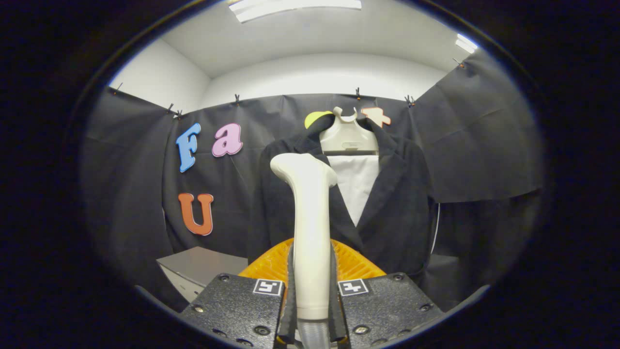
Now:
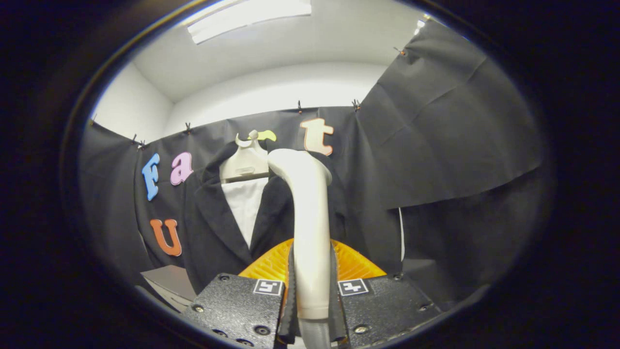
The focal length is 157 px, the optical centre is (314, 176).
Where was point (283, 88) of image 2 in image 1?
[339, 74]
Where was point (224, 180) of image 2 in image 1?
[323, 152]
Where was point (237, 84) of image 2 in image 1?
[288, 63]
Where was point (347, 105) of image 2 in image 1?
[400, 100]
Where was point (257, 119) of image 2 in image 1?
[316, 99]
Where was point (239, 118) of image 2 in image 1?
[297, 96]
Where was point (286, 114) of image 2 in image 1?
[346, 98]
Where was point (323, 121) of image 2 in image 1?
[381, 111]
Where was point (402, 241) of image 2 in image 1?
[434, 236]
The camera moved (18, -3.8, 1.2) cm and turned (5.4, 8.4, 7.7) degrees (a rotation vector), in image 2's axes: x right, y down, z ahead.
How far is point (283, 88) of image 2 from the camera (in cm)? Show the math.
Same point in image 1: (339, 74)
Lens distortion: too large to triangulate
Depth by eye ≈ 103.8 cm
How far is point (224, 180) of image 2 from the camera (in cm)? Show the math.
Same point in image 1: (323, 152)
Lens distortion: too large to triangulate
Depth by eye ≈ 31.6 cm
